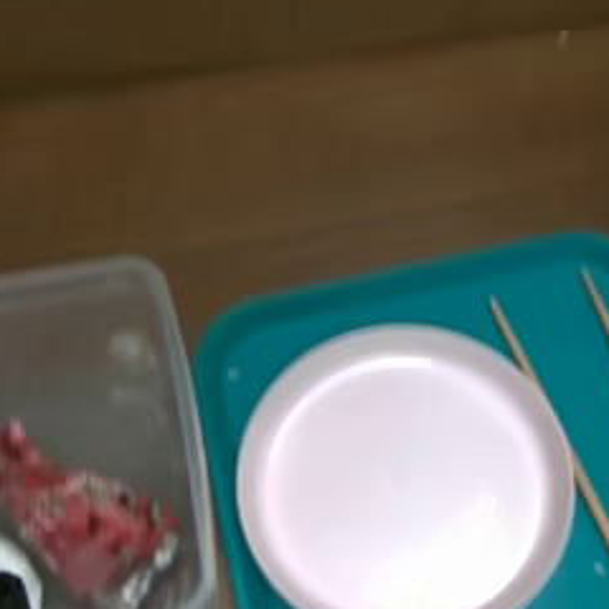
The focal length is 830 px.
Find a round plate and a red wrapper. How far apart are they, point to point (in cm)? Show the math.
Round plate: pixel (407, 460), depth ~ 47.9 cm
Red wrapper: pixel (102, 531), depth ~ 41.2 cm
Difference in the image plane ~ 15.3 cm
Depth difference = 47.9 - 41.2 = 6.7 cm
Distance = sqrt(difference in the image plane**2 + depth difference**2) = sqrt(15.3**2 + 6.7**2) = 16.7 cm
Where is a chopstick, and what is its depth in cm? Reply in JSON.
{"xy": [579, 475], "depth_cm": 48.6}
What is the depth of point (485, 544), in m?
0.458
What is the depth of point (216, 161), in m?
0.587
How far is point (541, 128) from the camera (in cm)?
63.8
